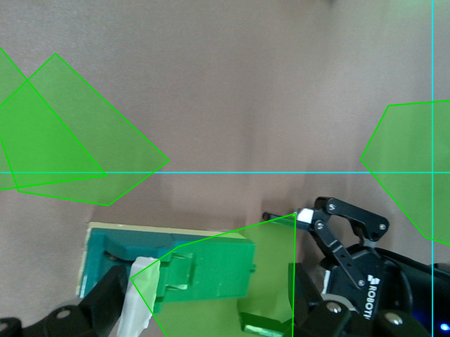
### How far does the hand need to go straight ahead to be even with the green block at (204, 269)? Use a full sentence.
Only counting the approach direction, the green block at (204, 269) is forward of the fingertip plane by 0.8 inches.

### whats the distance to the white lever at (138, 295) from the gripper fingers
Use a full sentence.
The gap from the gripper tips to the white lever at (138, 295) is around 1.9 inches.

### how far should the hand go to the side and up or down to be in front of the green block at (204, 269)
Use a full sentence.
Aiming the tool tip at the green block at (204, 269) without moving forward requires 0.2 inches left and 0.5 inches down.

